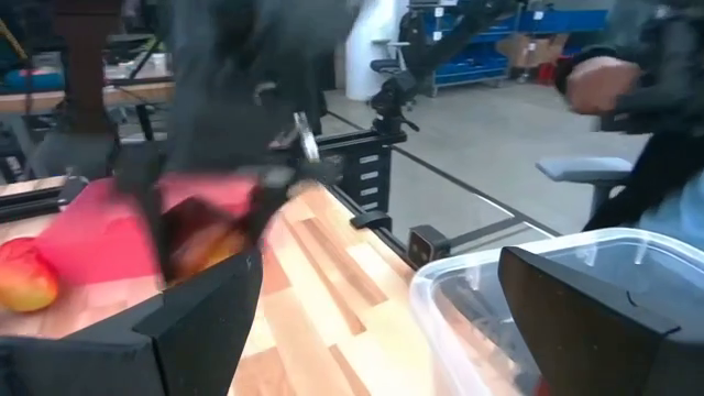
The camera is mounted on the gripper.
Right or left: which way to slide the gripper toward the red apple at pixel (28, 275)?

left

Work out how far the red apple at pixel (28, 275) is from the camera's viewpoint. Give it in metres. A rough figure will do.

approximately 0.37 meters

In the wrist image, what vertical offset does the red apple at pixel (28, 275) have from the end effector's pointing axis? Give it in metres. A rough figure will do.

down 0.15 meters

